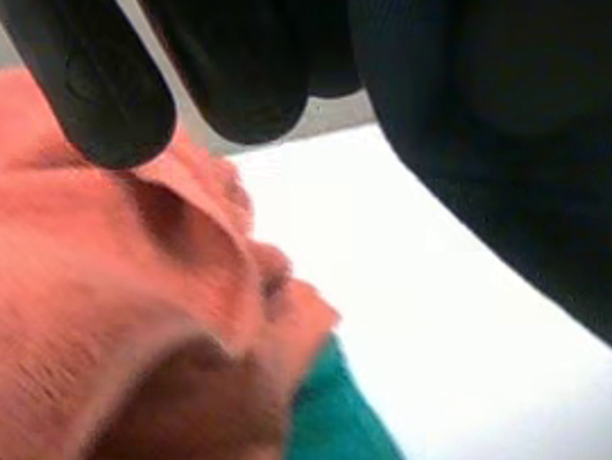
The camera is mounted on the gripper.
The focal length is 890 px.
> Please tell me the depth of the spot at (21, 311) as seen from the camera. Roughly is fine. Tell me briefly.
I'd say 192 mm.
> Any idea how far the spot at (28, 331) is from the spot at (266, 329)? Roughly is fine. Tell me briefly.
The distance is about 135 mm.
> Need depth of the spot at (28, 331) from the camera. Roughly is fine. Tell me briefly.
187 mm from the camera.
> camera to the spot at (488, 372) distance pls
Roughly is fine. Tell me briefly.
Its depth is about 334 mm.
